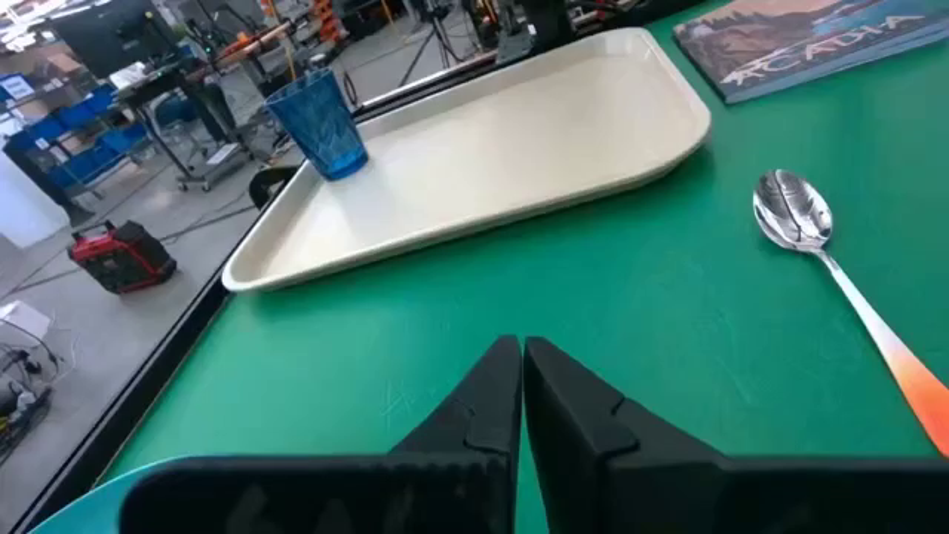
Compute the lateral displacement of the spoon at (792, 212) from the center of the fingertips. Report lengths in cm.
15.8 cm right
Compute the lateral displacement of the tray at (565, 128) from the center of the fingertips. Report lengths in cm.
7.3 cm right
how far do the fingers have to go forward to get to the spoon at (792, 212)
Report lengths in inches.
about 6.1 in
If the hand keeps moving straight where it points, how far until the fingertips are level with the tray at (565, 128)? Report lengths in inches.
about 15.3 in
